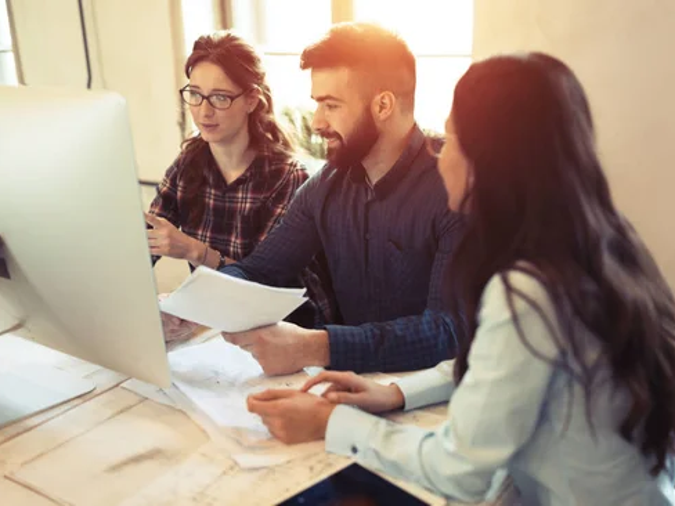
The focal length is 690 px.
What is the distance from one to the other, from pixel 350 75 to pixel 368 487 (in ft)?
3.06

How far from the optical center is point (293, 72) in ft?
8.68

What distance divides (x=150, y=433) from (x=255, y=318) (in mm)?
217

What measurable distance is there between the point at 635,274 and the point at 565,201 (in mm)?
136

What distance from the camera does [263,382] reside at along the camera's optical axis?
105cm

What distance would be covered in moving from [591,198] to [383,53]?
0.86 m

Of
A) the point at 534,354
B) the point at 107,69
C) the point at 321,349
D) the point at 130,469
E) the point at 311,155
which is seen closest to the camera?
the point at 534,354

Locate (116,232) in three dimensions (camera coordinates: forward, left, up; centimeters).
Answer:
(80, 25, 2)

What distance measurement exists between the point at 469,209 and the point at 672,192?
1.31 m

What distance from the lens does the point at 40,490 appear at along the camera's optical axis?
806 millimetres

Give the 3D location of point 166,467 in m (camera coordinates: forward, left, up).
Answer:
(0.84, 0.20, -0.26)

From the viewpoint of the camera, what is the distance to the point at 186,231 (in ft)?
6.10

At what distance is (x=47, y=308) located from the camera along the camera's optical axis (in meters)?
0.96

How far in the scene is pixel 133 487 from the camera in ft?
2.63

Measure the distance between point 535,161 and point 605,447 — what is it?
316mm

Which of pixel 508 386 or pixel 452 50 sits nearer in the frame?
pixel 508 386

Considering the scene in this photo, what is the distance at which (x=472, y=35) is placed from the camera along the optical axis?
6.59ft

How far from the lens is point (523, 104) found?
71 centimetres

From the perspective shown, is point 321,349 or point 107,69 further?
point 107,69

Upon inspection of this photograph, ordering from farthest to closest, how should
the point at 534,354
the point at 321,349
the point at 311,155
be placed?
the point at 311,155 → the point at 321,349 → the point at 534,354

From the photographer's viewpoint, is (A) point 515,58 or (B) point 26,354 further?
(B) point 26,354

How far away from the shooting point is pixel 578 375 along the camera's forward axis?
70cm

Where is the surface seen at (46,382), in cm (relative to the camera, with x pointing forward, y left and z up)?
(107, 44, -20)
